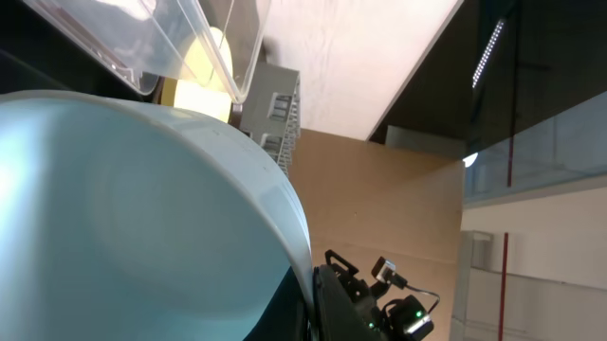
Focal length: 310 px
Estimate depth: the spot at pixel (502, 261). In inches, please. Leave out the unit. 100.1
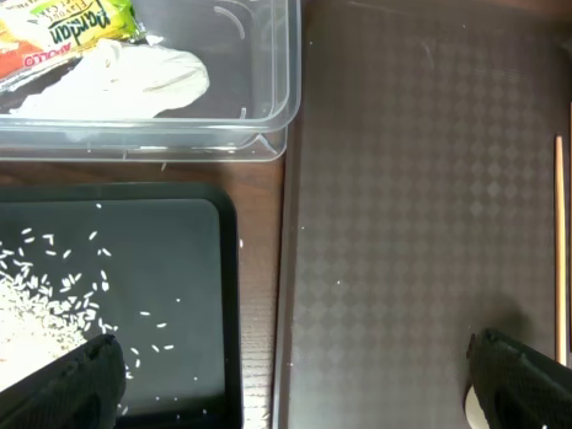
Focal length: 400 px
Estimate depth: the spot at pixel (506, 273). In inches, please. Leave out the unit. 14.0
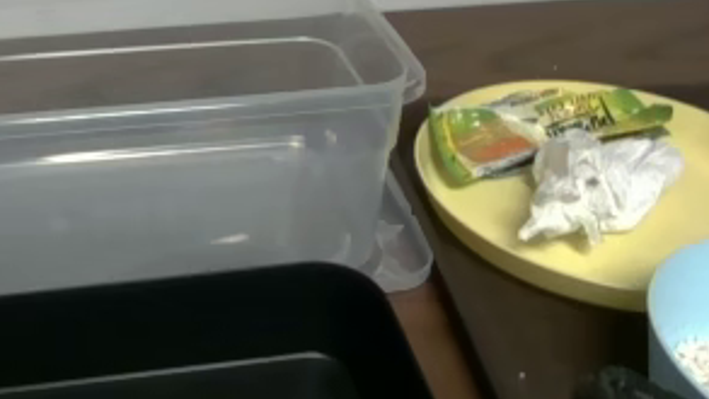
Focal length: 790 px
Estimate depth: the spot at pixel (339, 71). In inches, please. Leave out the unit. 15.3
